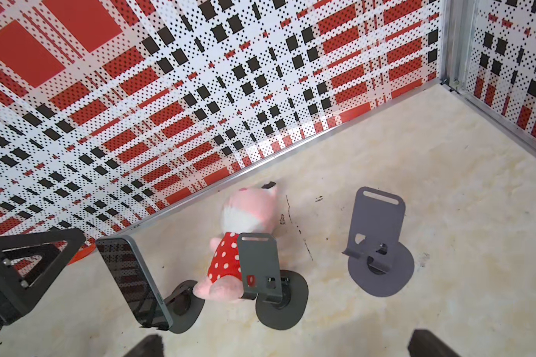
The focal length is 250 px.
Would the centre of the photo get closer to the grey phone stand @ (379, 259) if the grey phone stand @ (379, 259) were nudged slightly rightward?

no

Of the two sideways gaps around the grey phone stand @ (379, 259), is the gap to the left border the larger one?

yes

